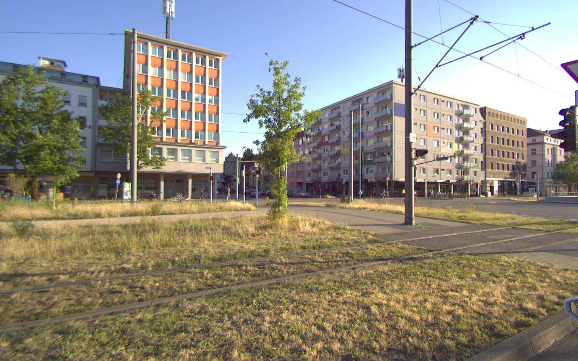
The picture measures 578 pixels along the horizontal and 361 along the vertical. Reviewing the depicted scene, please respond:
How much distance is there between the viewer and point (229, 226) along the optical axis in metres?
10.5

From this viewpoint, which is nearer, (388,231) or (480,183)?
(388,231)

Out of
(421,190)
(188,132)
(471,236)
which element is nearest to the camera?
(471,236)

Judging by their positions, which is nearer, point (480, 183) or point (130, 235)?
point (130, 235)

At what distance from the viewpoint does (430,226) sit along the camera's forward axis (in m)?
10.9

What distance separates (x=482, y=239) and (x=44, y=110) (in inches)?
1607

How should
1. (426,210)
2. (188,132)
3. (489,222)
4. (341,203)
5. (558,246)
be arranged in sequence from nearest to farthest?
(558,246) < (489,222) < (426,210) < (341,203) < (188,132)

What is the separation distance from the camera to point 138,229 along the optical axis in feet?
31.6

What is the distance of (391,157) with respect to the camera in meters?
55.0

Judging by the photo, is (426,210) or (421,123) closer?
(426,210)

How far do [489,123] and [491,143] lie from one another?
457 centimetres

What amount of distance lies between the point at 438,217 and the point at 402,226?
12.6 feet

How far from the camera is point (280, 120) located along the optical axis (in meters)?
10.1

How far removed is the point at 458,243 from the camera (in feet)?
25.9

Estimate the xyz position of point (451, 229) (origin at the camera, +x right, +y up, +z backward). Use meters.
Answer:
(5.66, -1.59, -10.46)

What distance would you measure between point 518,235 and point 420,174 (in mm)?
53413

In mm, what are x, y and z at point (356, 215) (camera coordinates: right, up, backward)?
(3065, -1492, -13815)

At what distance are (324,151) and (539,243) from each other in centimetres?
6567

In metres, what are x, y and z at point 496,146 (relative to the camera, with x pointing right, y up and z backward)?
(51.37, 8.80, -74.00)

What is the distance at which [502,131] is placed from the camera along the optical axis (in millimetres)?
75602

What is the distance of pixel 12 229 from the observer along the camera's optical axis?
9.21 metres

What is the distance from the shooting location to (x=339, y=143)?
67.7 metres

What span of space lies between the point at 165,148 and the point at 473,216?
134ft
